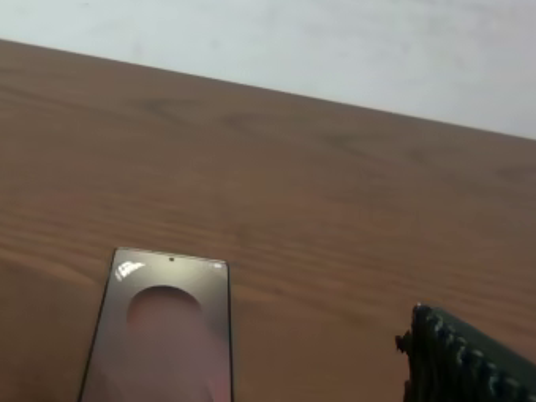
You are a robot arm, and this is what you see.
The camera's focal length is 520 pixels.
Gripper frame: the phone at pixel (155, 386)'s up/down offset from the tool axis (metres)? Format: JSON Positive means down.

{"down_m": 0.155}

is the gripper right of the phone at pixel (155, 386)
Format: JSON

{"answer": true}

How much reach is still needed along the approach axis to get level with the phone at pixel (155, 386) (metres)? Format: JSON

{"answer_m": 0.115}

